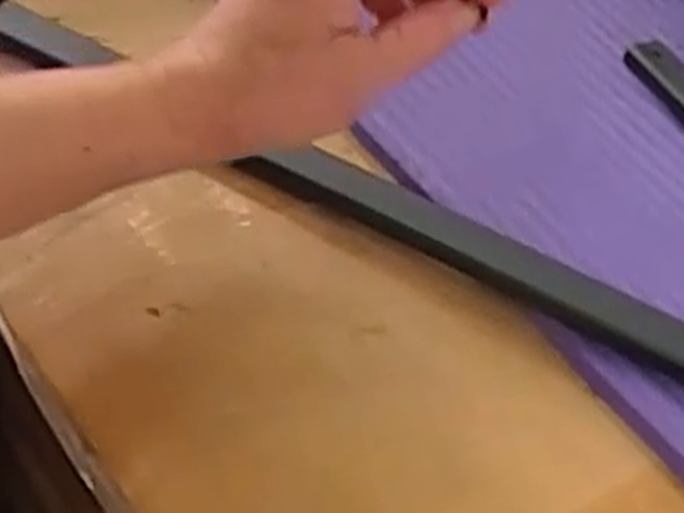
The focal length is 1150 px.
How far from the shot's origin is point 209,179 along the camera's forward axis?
1.512 ft

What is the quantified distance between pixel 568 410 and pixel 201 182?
0.169 m

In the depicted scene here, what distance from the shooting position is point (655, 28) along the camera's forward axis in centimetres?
58.3

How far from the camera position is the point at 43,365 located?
0.437m

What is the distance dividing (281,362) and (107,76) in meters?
0.121

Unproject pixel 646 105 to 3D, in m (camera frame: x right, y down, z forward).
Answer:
(0.148, -0.073, 0.551)

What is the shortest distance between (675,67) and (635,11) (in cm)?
4.8

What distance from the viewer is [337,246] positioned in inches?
17.61

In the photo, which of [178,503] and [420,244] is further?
[420,244]

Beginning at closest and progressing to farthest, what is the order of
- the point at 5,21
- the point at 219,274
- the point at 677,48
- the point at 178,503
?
the point at 178,503, the point at 219,274, the point at 5,21, the point at 677,48

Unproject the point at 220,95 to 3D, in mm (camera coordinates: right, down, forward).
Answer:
(-38, -51, 364)

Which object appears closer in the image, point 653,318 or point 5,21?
point 653,318

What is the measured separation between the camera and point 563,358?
42.3cm

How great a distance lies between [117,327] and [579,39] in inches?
10.55

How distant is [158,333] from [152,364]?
1.2 cm

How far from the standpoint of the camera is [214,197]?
461 millimetres

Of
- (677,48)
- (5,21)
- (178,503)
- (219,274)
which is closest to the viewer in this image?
(178,503)

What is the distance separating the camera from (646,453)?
0.406m

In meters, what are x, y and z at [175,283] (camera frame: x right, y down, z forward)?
(-0.063, 0.010, 0.441)

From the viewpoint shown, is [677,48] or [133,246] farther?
[677,48]

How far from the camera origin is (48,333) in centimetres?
43.9

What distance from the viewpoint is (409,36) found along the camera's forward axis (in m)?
0.374
